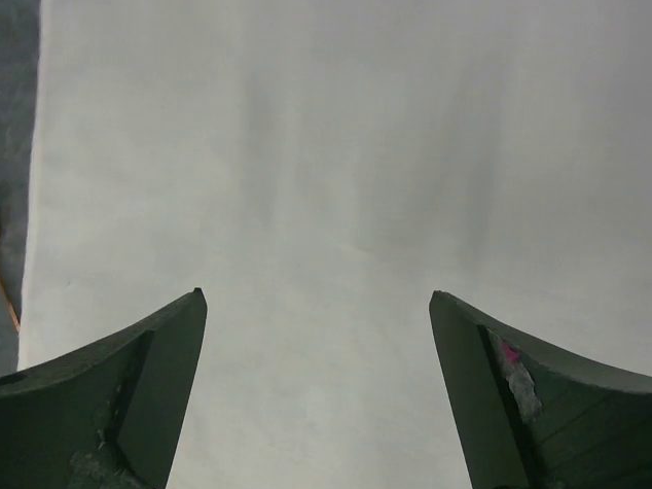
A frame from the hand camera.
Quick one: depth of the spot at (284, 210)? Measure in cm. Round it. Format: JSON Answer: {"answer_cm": 26}
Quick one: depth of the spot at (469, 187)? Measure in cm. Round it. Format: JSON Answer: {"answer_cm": 24}
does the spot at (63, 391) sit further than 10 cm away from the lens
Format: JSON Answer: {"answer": false}
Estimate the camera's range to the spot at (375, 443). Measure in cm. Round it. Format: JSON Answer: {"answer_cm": 28}
